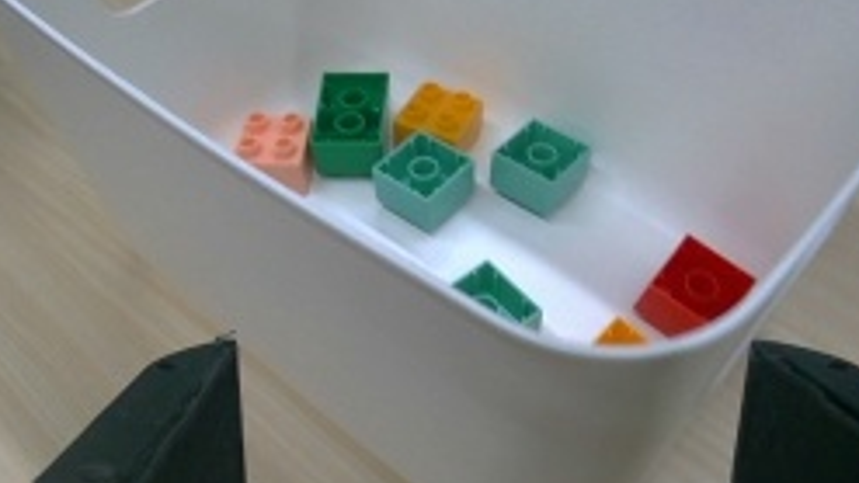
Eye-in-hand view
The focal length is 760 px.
open gripper how much for the dark green brick at column 352, row 116?

3.2 centimetres

what depth is the red brick at column 693, row 286 at

29.0 centimetres

Range to the dark green brick at column 352, row 116?

34.1 centimetres

